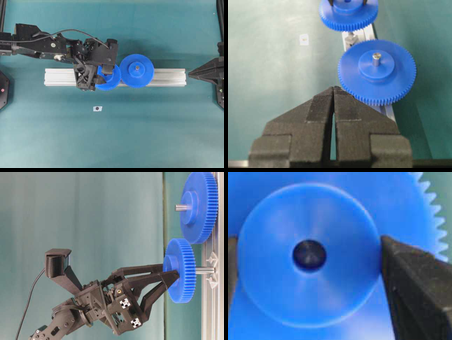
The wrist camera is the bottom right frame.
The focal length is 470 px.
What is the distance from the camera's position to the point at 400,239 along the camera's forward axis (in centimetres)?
17.0

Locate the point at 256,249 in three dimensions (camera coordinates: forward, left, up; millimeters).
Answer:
(159, 29, 2)

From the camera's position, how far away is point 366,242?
0.16 meters

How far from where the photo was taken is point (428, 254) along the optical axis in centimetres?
14.1

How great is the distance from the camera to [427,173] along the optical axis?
0.23 meters

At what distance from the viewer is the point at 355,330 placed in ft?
0.56

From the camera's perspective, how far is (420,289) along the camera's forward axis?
0.12 m

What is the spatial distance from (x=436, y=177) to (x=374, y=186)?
7.8 cm

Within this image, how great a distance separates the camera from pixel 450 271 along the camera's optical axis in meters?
0.12

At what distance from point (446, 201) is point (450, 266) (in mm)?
112

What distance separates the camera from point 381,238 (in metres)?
0.17

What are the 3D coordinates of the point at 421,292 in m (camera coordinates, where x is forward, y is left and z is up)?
(0.115, -0.020, -0.009)

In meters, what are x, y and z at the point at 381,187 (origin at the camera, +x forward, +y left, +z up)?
(0.168, -0.015, 0.025)

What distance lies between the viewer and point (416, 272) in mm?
125
